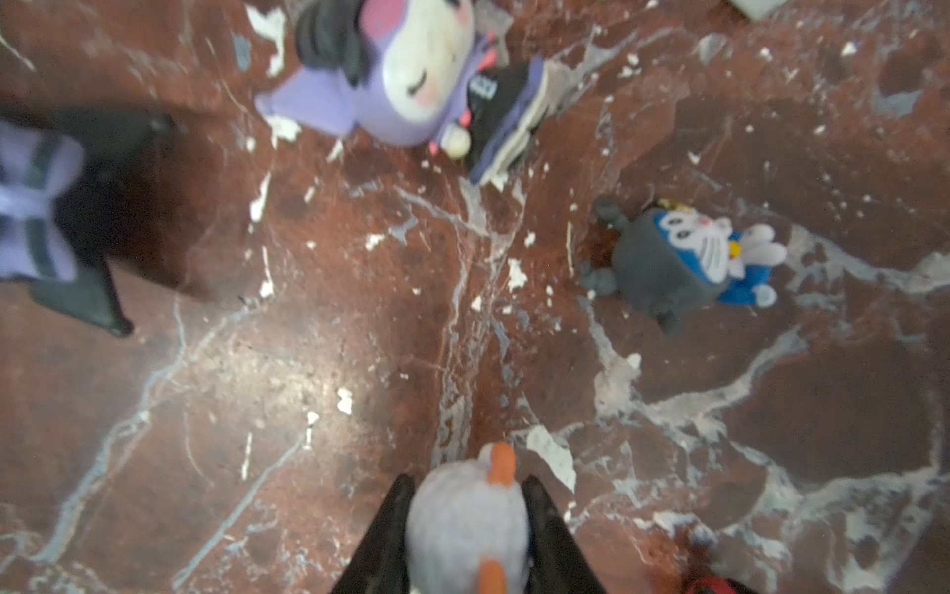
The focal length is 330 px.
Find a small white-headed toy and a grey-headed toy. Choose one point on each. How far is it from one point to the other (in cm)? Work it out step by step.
Small white-headed toy: at (465, 529), depth: about 6.6 cm
Grey-headed toy: at (668, 263), depth: about 8.6 cm
Difference across the image: about 7.3 cm
Depth difference = 8.6 - 6.6 = 2.0 cm
Total distance = sqrt(difference across the image^2 + depth difference^2) = sqrt(7.3^2 + 2.0^2) = 7.6 cm
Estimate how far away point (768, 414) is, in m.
0.12
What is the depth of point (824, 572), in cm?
13.4
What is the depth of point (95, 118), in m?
0.08
